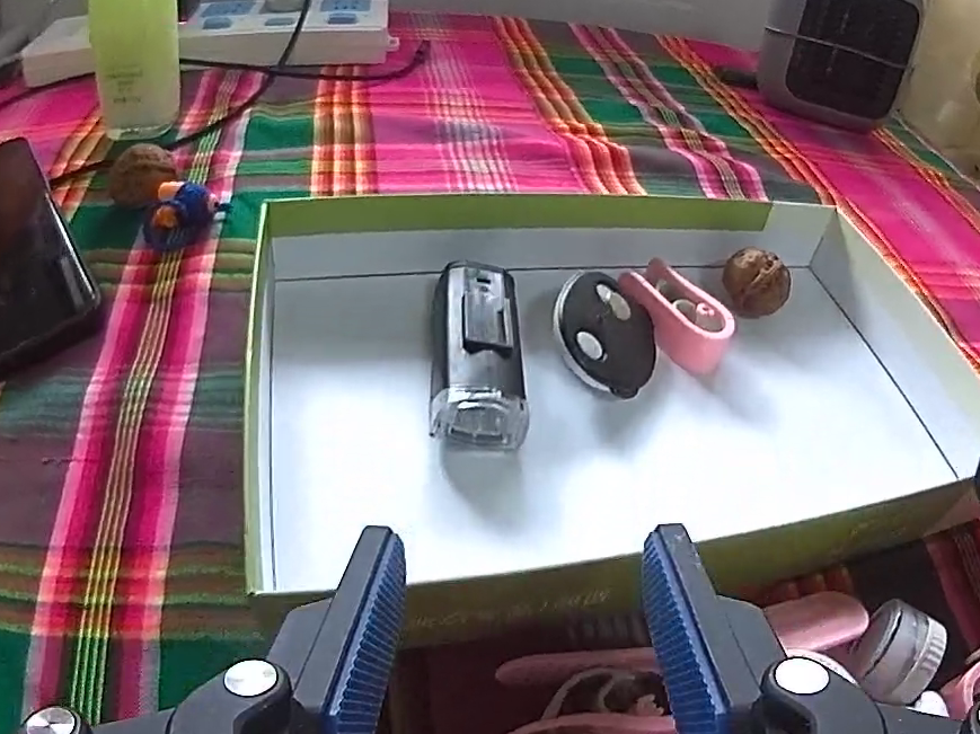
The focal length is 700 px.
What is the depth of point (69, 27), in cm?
37.2
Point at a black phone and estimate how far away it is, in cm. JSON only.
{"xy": [5, 290], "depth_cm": 20.7}
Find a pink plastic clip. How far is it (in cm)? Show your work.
Pixel: (694, 326)
Edge pixels: (626, 272), (722, 354)
Size in the image = √((722 − 626)² + (354 − 272)²) = 126 px
Actual size ≈ 4.6 cm
Distance = focal length × actual size ÷ size in the image = 700 × 4.6 ÷ 126 = 25.6 cm
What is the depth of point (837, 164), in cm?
41.1
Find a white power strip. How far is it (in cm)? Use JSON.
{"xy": [343, 31], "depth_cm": 38.5}
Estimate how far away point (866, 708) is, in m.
0.07
